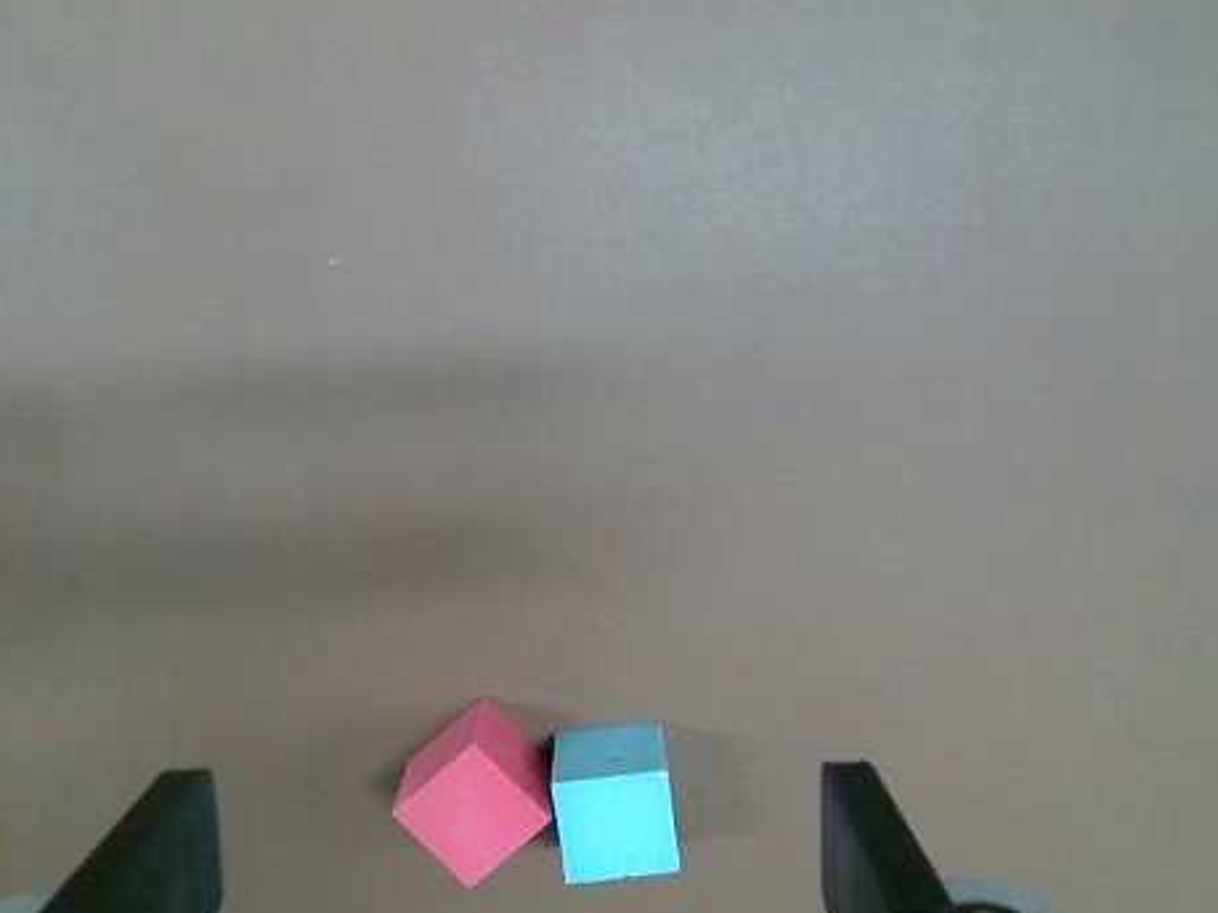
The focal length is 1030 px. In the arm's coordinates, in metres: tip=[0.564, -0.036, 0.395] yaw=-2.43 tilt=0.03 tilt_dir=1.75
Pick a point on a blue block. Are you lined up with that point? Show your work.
Blue block: at (616, 818)
Spot straight below the gripper: (572, 413)
Gap right in the image ~ 0.021 m
Gap up in the image ~ -0.207 m
Image right, in the arm's axes = (cos(yaw), sin(yaw)) = (cos(-2.43), sin(-2.43)) = (-0.757, -0.653)
Image up, in the arm's axes = (-sin(yaw), cos(yaw)) = (0.653, -0.757)
Move = gap right * image right + gap up * image up = 0.021 * (-0.757, -0.653) + (-0.207) * (0.653, -0.757) = (-0.151, 0.143) m
Goal = tip + move = (0.564, -0.036) + (-0.151, 0.143) = (0.413, 0.107) m
Length of the move = sqrt((-0.151)**2 + 0.143**2) = 0.208 m
Lined up (within 0.02 m)? 0.208 >= 0.02, so no
